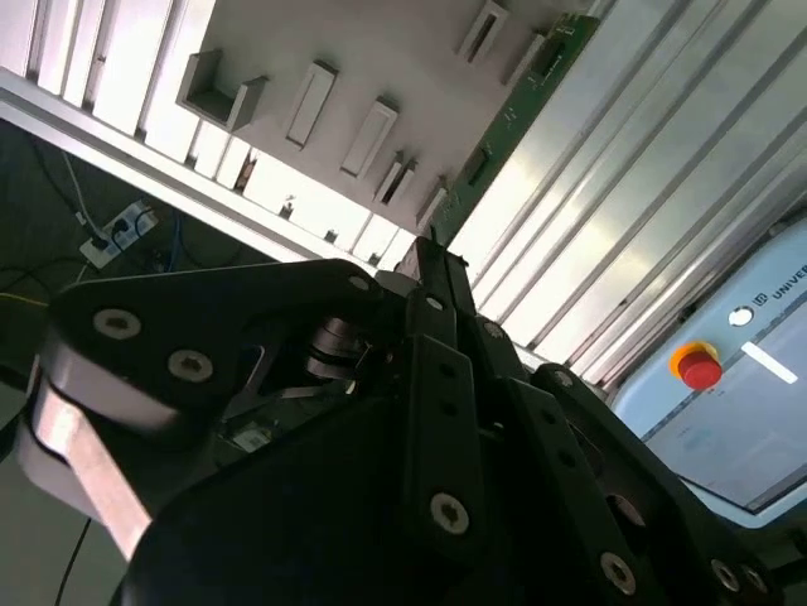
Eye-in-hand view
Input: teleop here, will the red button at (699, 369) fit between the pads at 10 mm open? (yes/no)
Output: no
